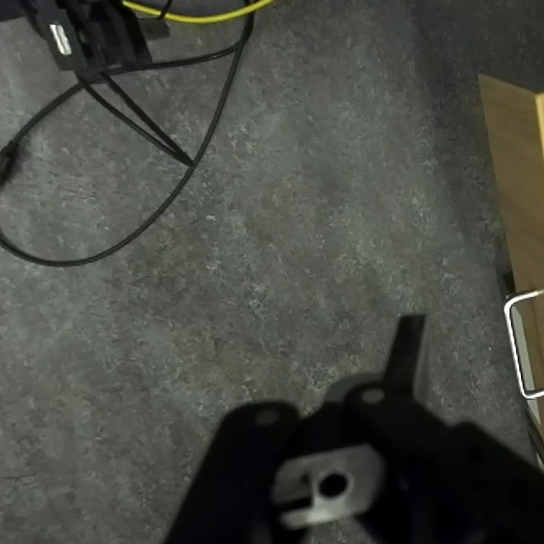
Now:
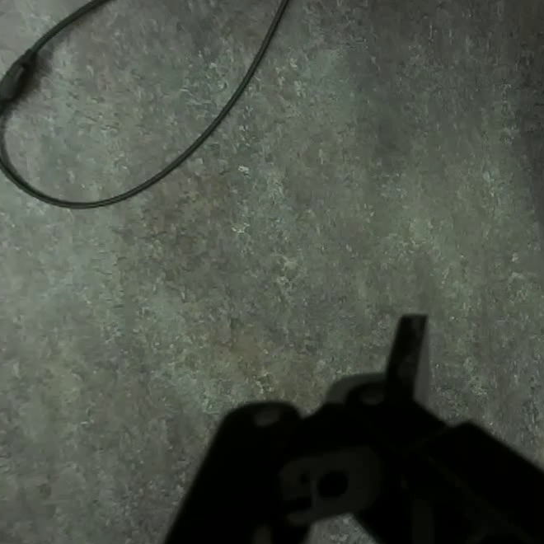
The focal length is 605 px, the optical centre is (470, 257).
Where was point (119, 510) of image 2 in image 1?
[137, 503]
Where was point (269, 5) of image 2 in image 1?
[216, 82]
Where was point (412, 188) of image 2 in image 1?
[355, 217]
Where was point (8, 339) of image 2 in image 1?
[21, 379]
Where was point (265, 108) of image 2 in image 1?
[223, 166]
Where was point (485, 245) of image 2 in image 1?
[420, 254]
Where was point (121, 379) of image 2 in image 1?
[126, 399]
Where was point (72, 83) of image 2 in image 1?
[51, 164]
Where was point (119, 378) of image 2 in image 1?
[124, 398]
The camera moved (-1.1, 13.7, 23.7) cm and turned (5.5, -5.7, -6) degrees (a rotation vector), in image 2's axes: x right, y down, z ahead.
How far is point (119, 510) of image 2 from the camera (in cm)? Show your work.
Match in image 1: (137, 503)
Lens distortion: small
Corrected for the turn = (137, 503) rotated by (-5.5, 5.7, 6) degrees = (174, 525)
Shift in x = 174 - 119 = 55 px
Pixels from centre = 174 - 470 = -296 px
Depth = (focal length × move right - pixels from centre × move ahead) / shift = (605 × (-1.1) - (-296) × 23.7) / 55 = (-665.5 - (-7015.2)) / 55 = 6349.7 / 55 = 115.4 cm
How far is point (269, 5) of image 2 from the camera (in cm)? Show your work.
Match in image 1: (216, 82)
Lens distortion: small
Corrected for the turn = (216, 82) rotated by (-5.5, 5.7, 6) degrees = (305, 127)
Shift in y = 127 - 5 = 122 px
Pixels from centre = 127 - 257 = -130 px
Depth = (focal length × move down - pixels from centre × move ahead) / shift = (605 × 13.7 - (-130) × 23.7) / 122 = (8288.5 - (-3081)) / 122 = 11369.5 / 122 = 93.2 cm
